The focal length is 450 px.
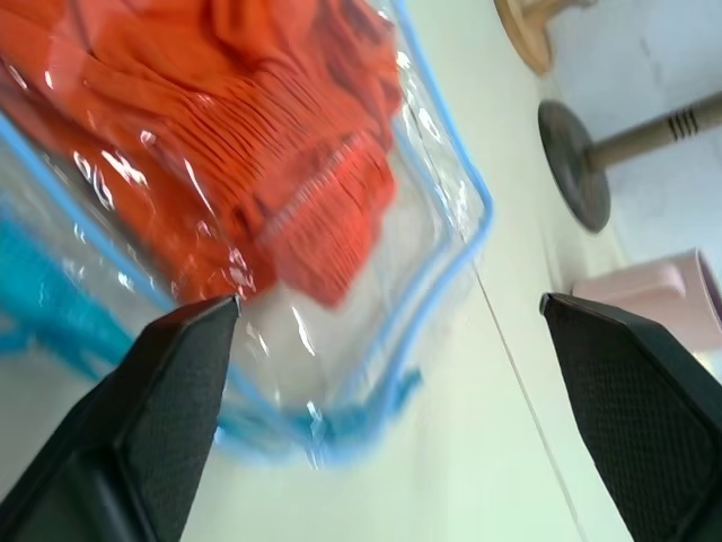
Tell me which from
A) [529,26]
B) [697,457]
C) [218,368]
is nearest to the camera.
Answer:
[697,457]

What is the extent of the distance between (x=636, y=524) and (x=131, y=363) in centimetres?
8.1

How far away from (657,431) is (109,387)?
0.257 feet

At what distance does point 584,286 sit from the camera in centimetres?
36.6

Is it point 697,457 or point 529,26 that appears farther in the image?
point 529,26

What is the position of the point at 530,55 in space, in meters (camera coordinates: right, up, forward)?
(0.194, 0.237, 0.492)

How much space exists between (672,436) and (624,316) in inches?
0.88

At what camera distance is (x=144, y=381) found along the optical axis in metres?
0.061

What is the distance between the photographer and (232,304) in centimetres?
9.7

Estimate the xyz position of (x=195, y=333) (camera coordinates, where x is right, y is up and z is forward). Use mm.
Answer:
(-27, -11, 75)

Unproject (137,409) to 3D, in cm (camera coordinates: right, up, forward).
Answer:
(-2.8, -1.8, 5.7)

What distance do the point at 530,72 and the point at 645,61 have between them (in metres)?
0.144

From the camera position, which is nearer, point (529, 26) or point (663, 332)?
point (663, 332)

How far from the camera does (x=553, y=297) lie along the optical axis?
9.9 centimetres

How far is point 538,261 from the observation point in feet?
1.179

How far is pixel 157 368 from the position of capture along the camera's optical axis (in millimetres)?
63

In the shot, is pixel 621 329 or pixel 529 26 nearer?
pixel 621 329

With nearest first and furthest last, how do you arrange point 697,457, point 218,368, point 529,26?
point 697,457, point 218,368, point 529,26

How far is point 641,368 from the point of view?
2.66 inches

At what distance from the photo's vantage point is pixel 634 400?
0.226 ft

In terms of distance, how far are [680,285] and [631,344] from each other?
1.049 feet

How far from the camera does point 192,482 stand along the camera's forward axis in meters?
0.075

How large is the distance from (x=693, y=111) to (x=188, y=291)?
0.547 meters
